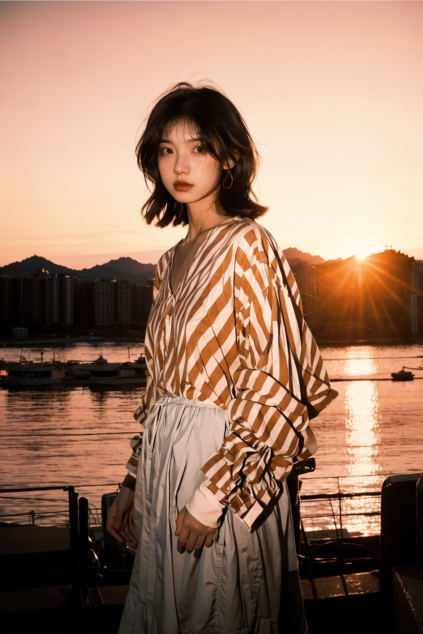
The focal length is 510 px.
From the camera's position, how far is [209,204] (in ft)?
2.90

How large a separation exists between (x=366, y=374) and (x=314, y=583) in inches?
2161

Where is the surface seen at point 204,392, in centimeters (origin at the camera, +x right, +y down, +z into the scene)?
(-1, 11, 71)

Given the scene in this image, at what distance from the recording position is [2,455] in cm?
3462

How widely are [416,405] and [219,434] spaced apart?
47706 mm

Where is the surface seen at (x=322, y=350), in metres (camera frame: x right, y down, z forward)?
(9.53, 2.87, 43.59)

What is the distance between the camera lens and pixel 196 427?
702mm

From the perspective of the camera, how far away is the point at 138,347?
220ft

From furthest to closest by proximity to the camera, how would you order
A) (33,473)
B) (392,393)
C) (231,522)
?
1. (392,393)
2. (33,473)
3. (231,522)

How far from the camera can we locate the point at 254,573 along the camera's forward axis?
658mm

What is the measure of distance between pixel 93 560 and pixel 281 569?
180 inches

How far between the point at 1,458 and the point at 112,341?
17.2m

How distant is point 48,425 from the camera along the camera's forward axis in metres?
39.6

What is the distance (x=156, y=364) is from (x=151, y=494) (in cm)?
21

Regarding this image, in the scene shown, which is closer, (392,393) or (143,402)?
(143,402)

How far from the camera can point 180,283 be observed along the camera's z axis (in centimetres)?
83

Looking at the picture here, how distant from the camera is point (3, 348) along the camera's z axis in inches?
2260

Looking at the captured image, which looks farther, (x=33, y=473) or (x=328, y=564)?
(x=33, y=473)

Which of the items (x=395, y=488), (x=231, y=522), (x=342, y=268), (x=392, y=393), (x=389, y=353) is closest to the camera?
(x=231, y=522)

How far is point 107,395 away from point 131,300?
39.0 feet

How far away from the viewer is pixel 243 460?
62 cm

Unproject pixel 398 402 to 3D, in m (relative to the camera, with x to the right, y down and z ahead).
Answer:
(17.91, 8.17, 48.41)

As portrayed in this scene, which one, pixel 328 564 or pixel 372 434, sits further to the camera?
pixel 372 434
